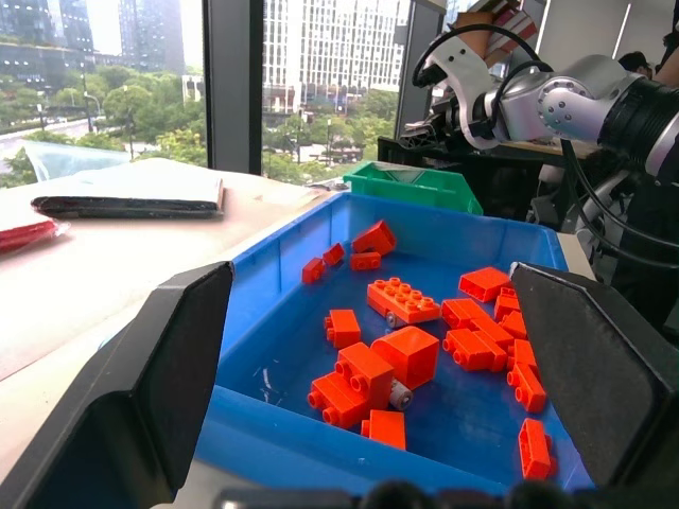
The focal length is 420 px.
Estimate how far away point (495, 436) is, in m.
0.242
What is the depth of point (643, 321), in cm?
6.9
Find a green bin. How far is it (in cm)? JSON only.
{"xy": [395, 185], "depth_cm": 48.8}
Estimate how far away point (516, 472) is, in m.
0.220
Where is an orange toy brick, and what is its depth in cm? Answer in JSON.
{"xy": [385, 426], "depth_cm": 22.0}
